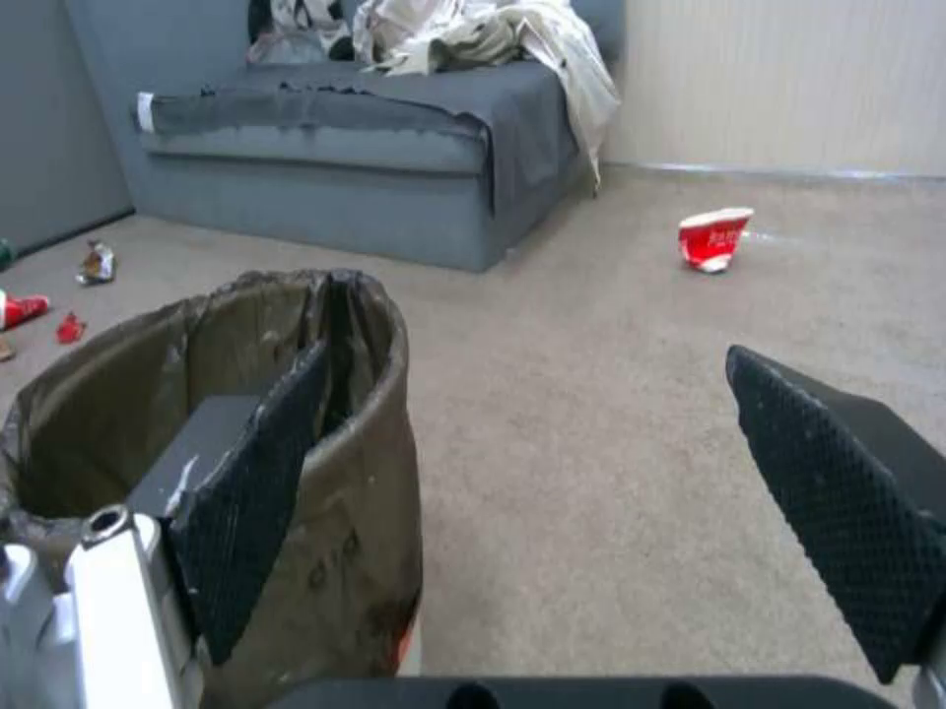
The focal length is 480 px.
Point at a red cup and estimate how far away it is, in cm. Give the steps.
Pixel: (710, 234)
Opposite edges: (679, 240), (738, 240)
Size in pixels = 738 - 679 = 59 px
True size ≈ 11.7 cm
Depth = focal length × true size / size in pixels = 480 × 11.7 / 59 = 95.2 cm
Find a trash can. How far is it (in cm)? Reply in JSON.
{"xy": [94, 421], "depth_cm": 34.5}
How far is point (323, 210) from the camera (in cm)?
120.3
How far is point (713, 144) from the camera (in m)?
1.384
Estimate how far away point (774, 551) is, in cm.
49.0
